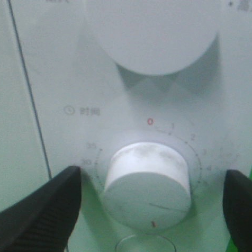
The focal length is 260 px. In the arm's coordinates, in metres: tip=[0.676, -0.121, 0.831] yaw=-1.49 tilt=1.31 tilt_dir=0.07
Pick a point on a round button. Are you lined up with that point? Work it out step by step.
Round button: at (145, 246)
Where the gripper would land, going straight down: (156, 185)
Offset right in the picture ≈ -0.003 m
Offset up in the picture ≈ 0.001 m
Picture right, in the arm's axes = (cos(yaw), sin(yaw)) = (cos(-1.49), sin(-1.49)) = (0.081, -0.997)
Picture up, in the arm's axes = (-sin(yaw), cos(yaw)) = (0.997, 0.081)
Move = offset right · picture right + offset up · picture up = -0.003 · (0.081, -0.997) + 0.001 · (0.997, 0.081) = (0.001, 0.003) m
New position = tip + move = (0.676, -0.121) + (0.001, 0.003) = (0.677, -0.118) m
Distance to move = √(0.001² + 0.003²) = 0.003 m
Lined up (within 0.02 m)? 0.003 < 0.02, so yes
